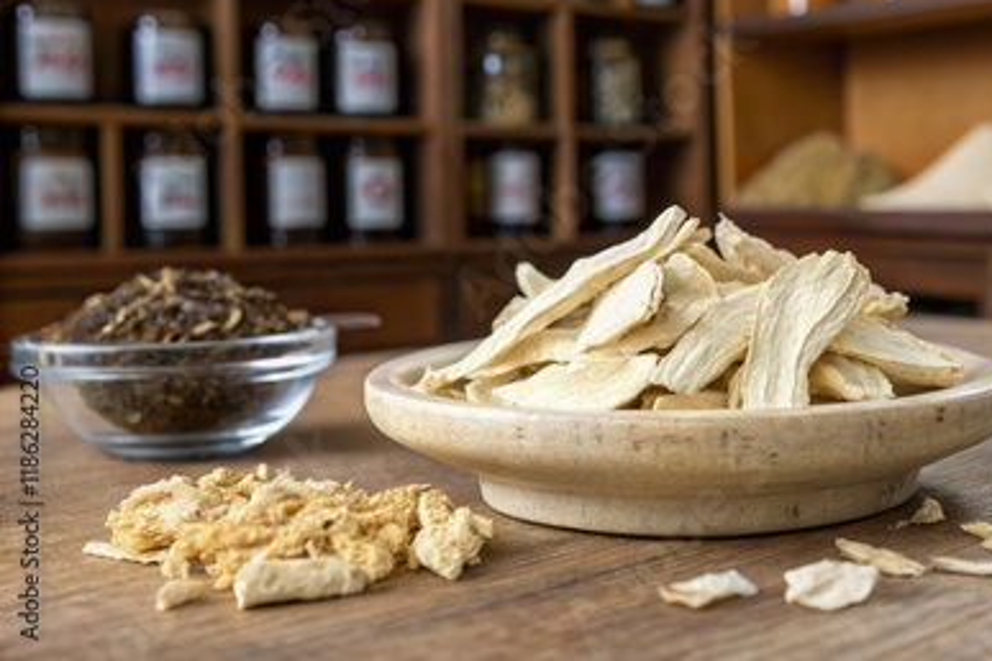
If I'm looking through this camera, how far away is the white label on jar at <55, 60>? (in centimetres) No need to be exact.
About 168 centimetres
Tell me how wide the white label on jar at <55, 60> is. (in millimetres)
About 61 millimetres
